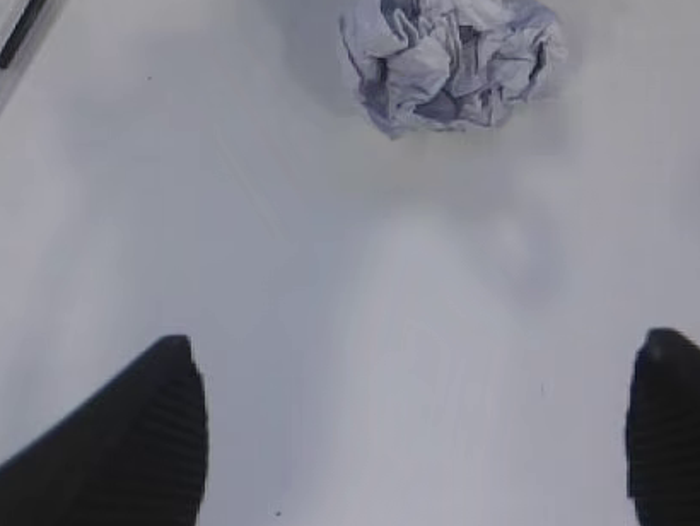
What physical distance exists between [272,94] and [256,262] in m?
0.06

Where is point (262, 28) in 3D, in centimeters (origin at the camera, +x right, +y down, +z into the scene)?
(-3.0, -7.9, 28.0)

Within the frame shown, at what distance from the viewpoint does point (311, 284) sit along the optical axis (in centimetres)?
27.9

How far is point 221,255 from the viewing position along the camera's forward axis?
28.1 cm

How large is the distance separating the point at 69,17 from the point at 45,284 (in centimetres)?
8.8

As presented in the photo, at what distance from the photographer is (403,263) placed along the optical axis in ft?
0.91

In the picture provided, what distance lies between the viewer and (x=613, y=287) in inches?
10.82

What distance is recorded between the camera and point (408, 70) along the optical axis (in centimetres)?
24.1

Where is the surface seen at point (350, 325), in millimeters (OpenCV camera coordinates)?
(0, 20, 279)

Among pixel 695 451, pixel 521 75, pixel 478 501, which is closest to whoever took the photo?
pixel 695 451

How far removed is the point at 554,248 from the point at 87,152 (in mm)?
157

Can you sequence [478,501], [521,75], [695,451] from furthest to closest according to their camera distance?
[478,501], [521,75], [695,451]

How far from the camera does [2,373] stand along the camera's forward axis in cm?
28.4

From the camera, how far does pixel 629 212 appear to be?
0.901ft

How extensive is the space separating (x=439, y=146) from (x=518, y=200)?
32 millimetres

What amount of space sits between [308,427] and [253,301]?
44mm

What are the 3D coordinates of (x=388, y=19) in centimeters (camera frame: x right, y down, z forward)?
(1.1, -6.9, 23.3)

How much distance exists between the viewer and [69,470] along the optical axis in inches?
3.40

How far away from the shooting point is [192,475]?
0.12 meters

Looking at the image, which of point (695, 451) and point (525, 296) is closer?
point (695, 451)

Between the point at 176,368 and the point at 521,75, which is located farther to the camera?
the point at 521,75

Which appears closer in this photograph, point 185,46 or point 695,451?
point 695,451

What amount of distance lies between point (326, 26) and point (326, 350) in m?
0.11
